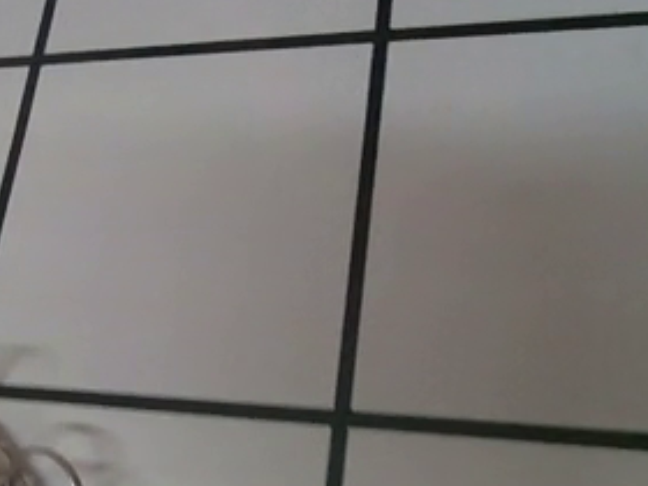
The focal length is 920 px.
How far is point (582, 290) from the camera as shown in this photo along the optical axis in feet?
0.675

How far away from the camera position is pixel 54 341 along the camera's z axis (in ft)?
0.735

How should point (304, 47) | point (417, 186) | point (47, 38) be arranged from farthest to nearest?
1. point (47, 38)
2. point (304, 47)
3. point (417, 186)

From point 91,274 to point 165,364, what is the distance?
0.111 ft

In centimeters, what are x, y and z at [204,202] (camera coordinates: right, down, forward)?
(-3.1, -1.0, 23.3)

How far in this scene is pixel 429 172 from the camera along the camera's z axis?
8.83 inches

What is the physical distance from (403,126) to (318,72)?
0.093 ft

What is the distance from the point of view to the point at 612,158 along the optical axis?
0.218 meters

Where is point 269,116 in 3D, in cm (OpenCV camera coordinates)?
(-1.5, -3.2, 24.0)

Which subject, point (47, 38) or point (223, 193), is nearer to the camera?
point (223, 193)

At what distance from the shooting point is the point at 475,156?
0.735 feet

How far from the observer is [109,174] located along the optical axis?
0.242 m

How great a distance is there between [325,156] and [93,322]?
71mm

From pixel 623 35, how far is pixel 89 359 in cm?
14.8

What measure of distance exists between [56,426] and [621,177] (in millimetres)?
142

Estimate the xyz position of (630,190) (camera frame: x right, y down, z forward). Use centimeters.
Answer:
(6.6, -1.1, 21.4)

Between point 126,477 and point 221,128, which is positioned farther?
point 221,128

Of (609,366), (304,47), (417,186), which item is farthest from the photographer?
(304,47)

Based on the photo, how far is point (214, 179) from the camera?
0.235 meters

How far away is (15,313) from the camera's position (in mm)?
229

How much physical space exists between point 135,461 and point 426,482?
6.6 centimetres

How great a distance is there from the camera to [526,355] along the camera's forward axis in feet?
0.662

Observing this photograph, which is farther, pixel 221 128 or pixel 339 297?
pixel 221 128
